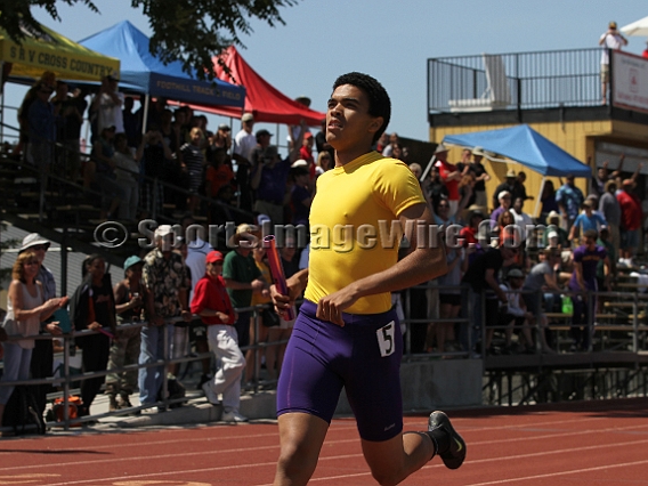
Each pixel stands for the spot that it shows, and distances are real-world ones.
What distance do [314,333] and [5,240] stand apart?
20.6m

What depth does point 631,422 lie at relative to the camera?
14.8 metres

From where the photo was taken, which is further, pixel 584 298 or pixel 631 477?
pixel 584 298

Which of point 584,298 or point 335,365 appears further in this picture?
point 584,298

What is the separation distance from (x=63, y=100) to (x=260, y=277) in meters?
5.14

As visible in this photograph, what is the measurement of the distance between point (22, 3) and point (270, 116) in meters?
8.34

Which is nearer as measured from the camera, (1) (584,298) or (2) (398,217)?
(2) (398,217)

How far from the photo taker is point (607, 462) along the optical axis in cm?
1078

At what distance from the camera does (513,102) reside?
37058mm

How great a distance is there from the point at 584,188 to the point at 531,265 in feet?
40.0

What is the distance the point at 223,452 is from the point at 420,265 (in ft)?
20.5

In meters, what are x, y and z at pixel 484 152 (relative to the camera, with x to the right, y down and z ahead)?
(3.48, -1.97, 28.42)

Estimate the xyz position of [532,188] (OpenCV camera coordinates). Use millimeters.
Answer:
(5545, -1443, 34870)

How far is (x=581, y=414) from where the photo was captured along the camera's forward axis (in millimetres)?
15989

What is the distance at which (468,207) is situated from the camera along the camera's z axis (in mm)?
24248

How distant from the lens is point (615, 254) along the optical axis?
24.6 m

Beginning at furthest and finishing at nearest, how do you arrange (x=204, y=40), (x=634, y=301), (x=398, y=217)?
(x=634, y=301), (x=204, y=40), (x=398, y=217)

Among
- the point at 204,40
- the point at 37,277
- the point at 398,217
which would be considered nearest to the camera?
the point at 398,217

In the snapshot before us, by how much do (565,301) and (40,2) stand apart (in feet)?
30.2

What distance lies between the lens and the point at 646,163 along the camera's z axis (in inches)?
1482

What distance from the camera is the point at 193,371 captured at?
54.1ft

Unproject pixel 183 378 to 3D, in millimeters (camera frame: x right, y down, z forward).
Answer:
(-1703, 1634, 15830)

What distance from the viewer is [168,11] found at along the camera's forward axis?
17486 millimetres
